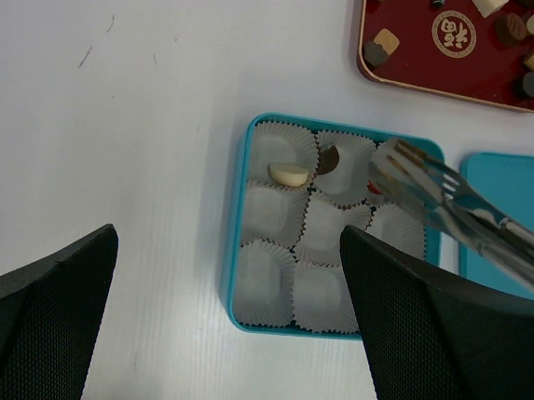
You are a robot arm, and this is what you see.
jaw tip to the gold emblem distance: 15.9 inches.
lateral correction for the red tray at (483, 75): Right.
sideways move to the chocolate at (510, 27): Right 12.1 inches.
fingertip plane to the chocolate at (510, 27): 12.2 inches.
